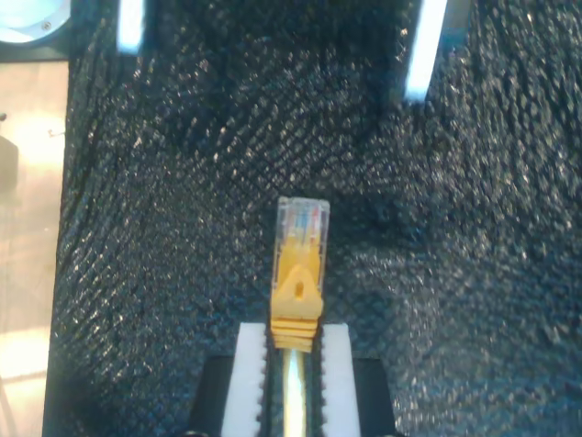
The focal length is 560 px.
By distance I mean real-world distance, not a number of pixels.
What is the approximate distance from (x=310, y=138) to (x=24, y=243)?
0.290 meters

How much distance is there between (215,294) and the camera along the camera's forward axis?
0.396 m

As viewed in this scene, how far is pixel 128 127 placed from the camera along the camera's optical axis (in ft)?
1.384

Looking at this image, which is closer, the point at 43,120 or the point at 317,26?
the point at 317,26

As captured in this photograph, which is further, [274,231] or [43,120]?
[43,120]

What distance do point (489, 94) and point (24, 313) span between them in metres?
0.428

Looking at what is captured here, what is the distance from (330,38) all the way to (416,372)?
0.798 feet

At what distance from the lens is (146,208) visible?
413 millimetres

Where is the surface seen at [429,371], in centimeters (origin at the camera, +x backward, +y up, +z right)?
(-37.5, -10.2, 9.2)

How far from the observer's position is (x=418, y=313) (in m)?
0.381

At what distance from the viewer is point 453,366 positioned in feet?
1.225

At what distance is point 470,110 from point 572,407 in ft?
0.682

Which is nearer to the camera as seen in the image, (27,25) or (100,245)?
(100,245)

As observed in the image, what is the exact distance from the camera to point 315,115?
15.91 inches

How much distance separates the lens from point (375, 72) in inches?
15.84

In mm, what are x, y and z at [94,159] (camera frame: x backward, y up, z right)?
(-424, 44, -148)

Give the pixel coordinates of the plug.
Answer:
(300, 247)

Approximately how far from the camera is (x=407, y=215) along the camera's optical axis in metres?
0.390
